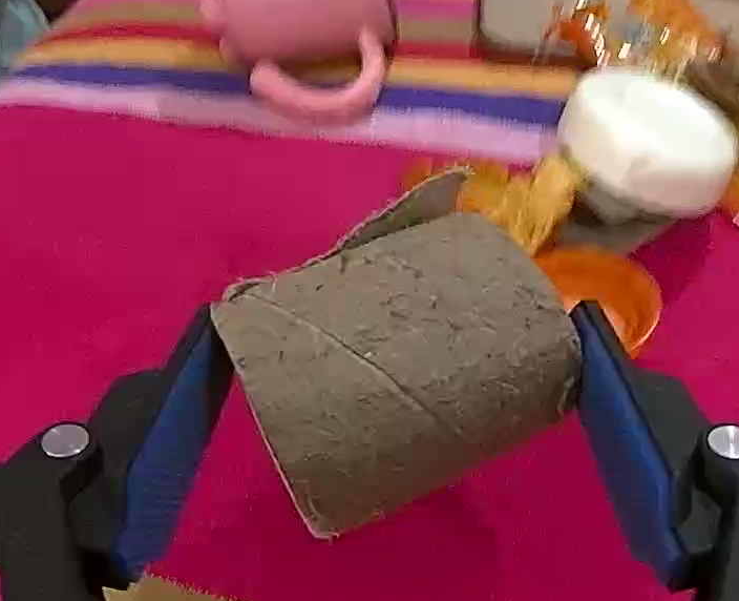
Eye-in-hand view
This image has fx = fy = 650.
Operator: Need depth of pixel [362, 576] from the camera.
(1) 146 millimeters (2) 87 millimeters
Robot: 1
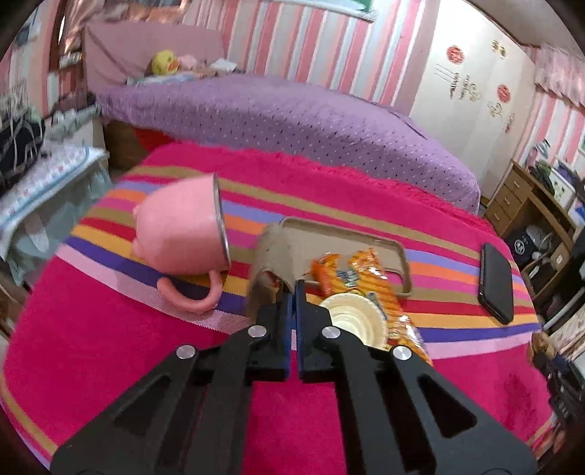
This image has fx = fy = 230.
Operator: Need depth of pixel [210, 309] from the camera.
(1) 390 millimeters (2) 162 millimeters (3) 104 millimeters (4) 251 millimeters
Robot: 2
